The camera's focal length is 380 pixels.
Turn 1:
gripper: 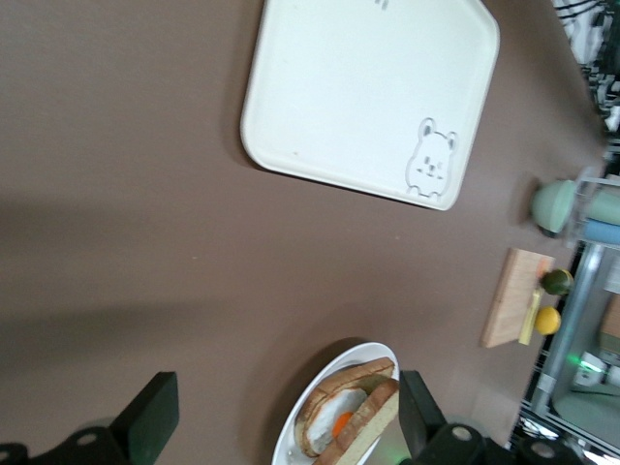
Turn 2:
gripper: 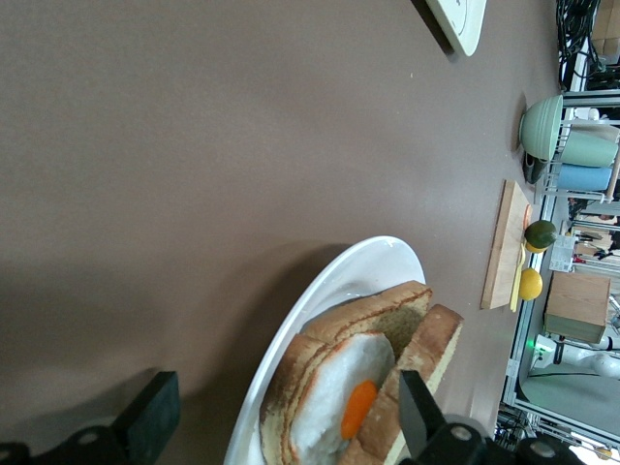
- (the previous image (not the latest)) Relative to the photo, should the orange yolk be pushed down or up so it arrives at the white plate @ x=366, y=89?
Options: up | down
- up
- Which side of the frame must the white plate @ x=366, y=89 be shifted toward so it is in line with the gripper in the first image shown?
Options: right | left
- left
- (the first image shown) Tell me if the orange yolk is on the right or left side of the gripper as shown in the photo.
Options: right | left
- right
